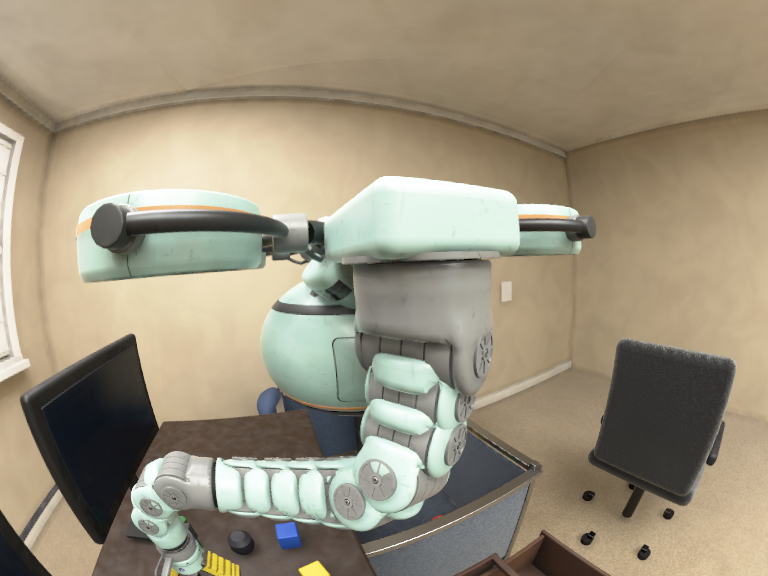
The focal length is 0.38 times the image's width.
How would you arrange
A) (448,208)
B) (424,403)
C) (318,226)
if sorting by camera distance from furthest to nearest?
(318,226) > (424,403) > (448,208)

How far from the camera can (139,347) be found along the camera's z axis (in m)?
1.451

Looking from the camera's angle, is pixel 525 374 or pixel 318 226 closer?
pixel 318 226

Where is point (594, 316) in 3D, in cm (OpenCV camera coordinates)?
(246.2, 33.3, 278.2)

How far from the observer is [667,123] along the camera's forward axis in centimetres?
152.1

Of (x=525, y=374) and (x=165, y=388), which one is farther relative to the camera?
(x=525, y=374)

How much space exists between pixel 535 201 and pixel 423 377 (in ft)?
10.084

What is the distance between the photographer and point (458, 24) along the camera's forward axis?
1098 mm

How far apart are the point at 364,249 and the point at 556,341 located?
349.3 cm

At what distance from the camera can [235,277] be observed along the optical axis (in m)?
1.704

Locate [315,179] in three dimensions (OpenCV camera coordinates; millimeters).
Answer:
(-467, -740, 1857)

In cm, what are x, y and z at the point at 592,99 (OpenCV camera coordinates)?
(171.9, -155.4, 160.7)

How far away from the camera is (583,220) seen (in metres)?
0.335

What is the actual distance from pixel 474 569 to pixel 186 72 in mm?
2455

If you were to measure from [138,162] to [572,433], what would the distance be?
380.7 cm

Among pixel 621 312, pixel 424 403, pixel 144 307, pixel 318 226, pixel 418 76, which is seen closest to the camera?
pixel 424 403

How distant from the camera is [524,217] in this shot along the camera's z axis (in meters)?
0.365

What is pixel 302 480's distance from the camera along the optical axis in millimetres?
275

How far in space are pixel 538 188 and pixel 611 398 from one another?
8.174 ft

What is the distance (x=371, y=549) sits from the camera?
56.5 centimetres

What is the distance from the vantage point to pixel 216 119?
154.5 centimetres

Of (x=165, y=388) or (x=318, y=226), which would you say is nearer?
(x=318, y=226)

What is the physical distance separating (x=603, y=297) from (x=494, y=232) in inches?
134.86
